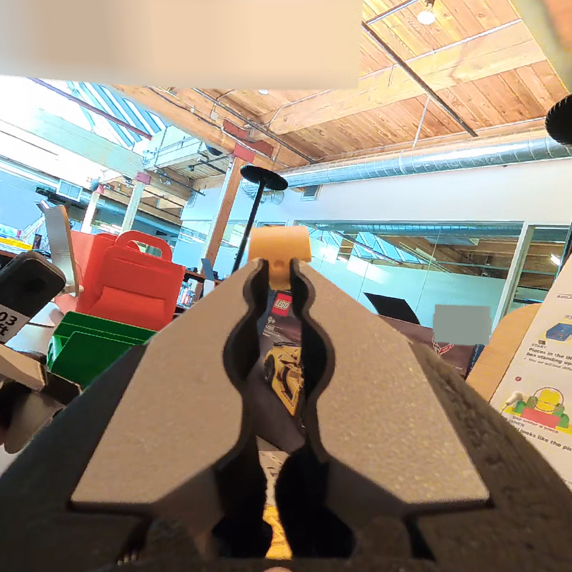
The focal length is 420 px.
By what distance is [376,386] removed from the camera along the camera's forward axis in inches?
3.27

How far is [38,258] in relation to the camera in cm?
36.6

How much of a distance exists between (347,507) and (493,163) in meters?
4.027

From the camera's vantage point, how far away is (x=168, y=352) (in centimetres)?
9.3

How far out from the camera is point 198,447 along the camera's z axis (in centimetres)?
7.0

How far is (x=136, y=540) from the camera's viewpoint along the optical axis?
2.28 inches

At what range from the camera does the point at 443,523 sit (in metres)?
0.059

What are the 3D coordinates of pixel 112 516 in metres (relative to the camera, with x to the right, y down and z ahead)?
(-0.026, 0.035, 0.060)

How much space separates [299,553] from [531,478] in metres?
0.159

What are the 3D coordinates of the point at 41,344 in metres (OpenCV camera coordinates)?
(-0.532, 0.135, 0.898)

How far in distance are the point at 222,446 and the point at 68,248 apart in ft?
3.709

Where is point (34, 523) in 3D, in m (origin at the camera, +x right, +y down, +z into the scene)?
(-0.037, 0.035, 0.059)

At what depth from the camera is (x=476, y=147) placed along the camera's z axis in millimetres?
3561

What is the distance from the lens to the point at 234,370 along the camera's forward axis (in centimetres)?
9.0

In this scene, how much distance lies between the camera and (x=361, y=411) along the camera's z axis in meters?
0.077
